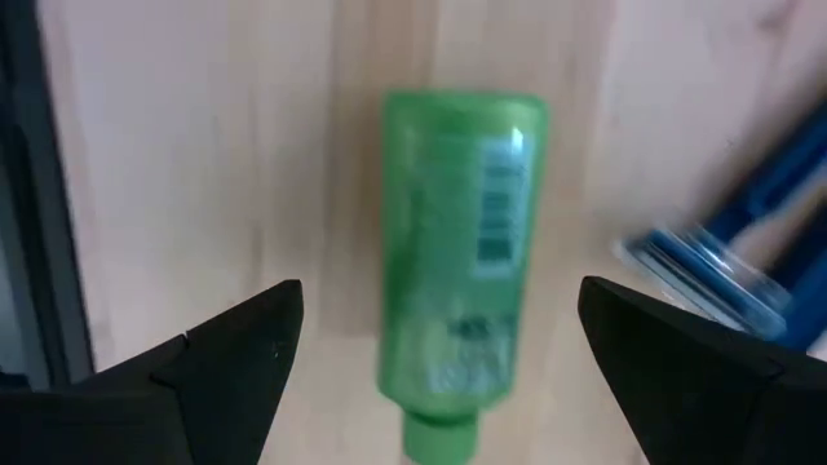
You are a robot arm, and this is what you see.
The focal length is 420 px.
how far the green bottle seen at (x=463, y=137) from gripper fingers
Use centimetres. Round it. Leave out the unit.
4

